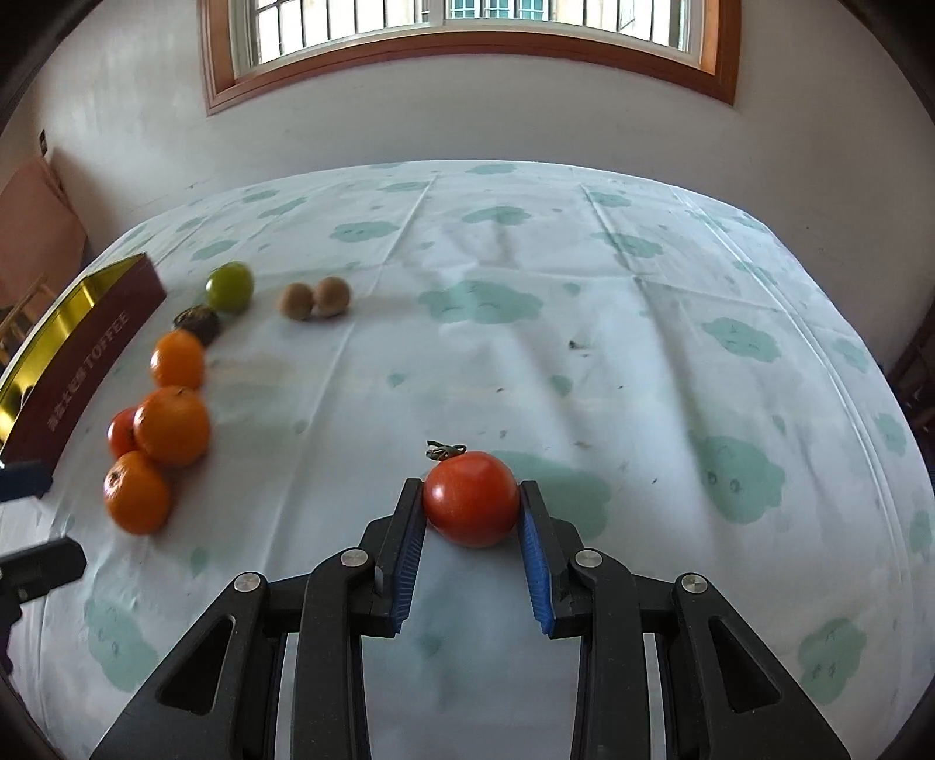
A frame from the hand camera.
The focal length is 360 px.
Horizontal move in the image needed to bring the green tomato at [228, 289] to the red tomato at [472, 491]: right.
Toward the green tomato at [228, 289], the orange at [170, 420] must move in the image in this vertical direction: up.
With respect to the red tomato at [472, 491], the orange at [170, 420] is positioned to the left in the frame.
